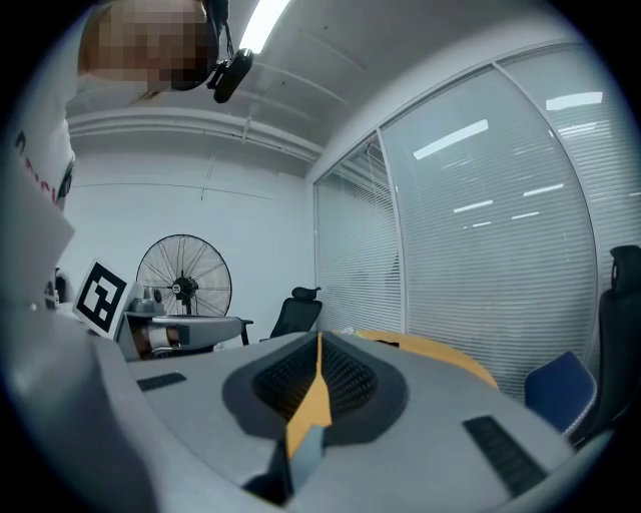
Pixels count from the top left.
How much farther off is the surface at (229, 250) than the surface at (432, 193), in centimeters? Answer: Around 78 centimeters, I think.
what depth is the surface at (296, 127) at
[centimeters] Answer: The camera is 198 centimeters from the surface at (296, 127).
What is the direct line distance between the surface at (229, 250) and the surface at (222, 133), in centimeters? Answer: 144 centimeters or so.
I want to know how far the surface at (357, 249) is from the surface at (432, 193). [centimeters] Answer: 73 centimeters or so.
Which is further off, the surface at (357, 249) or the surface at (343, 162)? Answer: The surface at (343, 162) is further away.
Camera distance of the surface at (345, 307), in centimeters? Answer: Maybe 136 centimeters.
